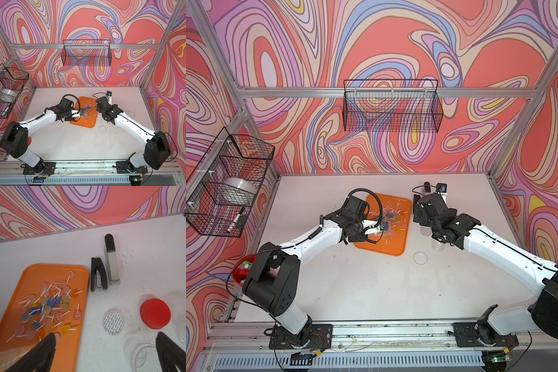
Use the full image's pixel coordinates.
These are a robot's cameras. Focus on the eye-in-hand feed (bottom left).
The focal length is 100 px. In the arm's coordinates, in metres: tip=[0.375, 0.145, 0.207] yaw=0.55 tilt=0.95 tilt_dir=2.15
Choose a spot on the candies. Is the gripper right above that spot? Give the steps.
Candies: at (49, 303)
Spot straight below the gripper: (109, 338)
Gap right in the picture ≈ -0.172 m
Gap up in the picture ≈ 0.080 m
Picture right, in the arm's axes = (cos(yaw), sin(yaw)) = (cos(0.55), sin(0.55)) = (0.853, 0.523)
Picture up, in the arm's axes = (-sin(yaw), cos(yaw)) = (-0.523, 0.853)
Move = gap right × picture right + gap up × picture up = -0.172 × (0.853, 0.523) + 0.080 × (-0.523, 0.853) = (-0.189, -0.022) m
New position = tip + move = (0.375, 0.145) + (-0.189, -0.022) = (0.186, 0.123) m
Distance to move = √((-0.189)² + (-0.022)²) = 0.190 m
Lined up (within 0.02 m)? 0.190 ≥ 0.02, so no
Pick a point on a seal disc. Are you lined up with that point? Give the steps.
Seal disc: at (113, 321)
Spot straight below the gripper: (109, 338)
Gap right in the picture ≈ 0.009 m
Gap up in the picture ≈ 0.038 m
Picture right, in the arm's axes = (cos(yaw), sin(yaw)) = (cos(0.55), sin(0.55)) = (0.853, 0.523)
Picture up, in the arm's axes = (-sin(yaw), cos(yaw)) = (-0.523, 0.853)
Move = gap right × picture right + gap up × picture up = 0.009 × (0.853, 0.523) + 0.038 × (-0.523, 0.853) = (-0.012, 0.037) m
New position = tip + move = (0.375, 0.145) + (-0.012, 0.037) = (0.363, 0.182) m
Distance to move = √((-0.012)² + 0.037²) = 0.039 m
Lined up (within 0.02 m)? 0.039 ≥ 0.02, so no
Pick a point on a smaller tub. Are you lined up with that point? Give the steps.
Smaller tub: at (140, 353)
Spot straight below the gripper: (109, 338)
Gap right in the picture ≈ 0.074 m
Gap up in the picture ≈ -0.029 m
Picture right, in the arm's axes = (cos(yaw), sin(yaw)) = (cos(0.55), sin(0.55)) = (0.853, 0.523)
Picture up, in the arm's axes = (-sin(yaw), cos(yaw)) = (-0.523, 0.853)
Move = gap right × picture right + gap up × picture up = 0.074 × (0.853, 0.523) + (-0.029) × (-0.523, 0.853) = (0.078, 0.014) m
New position = tip + move = (0.375, 0.145) + (0.078, 0.014) = (0.453, 0.159) m
Distance to move = √(0.078² + 0.014²) = 0.079 m
Lined up (within 0.02 m)? 0.079 ≥ 0.02, so no
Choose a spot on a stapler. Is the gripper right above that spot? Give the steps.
Stapler: at (98, 275)
Spot straight below the gripper: (109, 338)
Gap right in the picture ≈ -0.033 m
Gap up in the picture ≈ 0.158 m
Picture right, in the arm's axes = (cos(yaw), sin(yaw)) = (cos(0.55), sin(0.55)) = (0.853, 0.523)
Picture up, in the arm's axes = (-sin(yaw), cos(yaw)) = (-0.523, 0.853)
Move = gap right × picture right + gap up × picture up = -0.033 × (0.853, 0.523) + 0.158 × (-0.523, 0.853) = (-0.111, 0.118) m
New position = tip + move = (0.375, 0.145) + (-0.111, 0.118) = (0.264, 0.263) m
Distance to move = √((-0.111)² + 0.118²) = 0.162 m
Lined up (within 0.02 m)? 0.162 ≥ 0.02, so no
